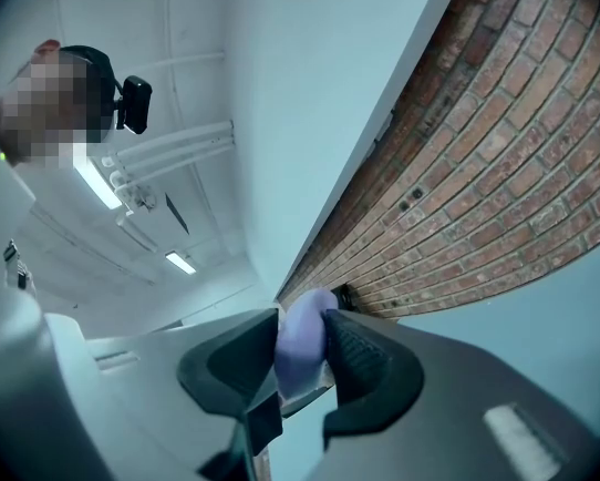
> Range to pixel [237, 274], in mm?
Pixel [237, 274] sits about 4375 mm away.
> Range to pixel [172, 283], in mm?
Approximately 3965 mm.
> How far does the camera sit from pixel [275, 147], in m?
0.87 m, roughly.
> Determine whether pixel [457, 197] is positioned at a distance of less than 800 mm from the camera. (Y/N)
Y
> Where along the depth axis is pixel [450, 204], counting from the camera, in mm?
398 mm from the camera.
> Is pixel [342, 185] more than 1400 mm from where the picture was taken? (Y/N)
N
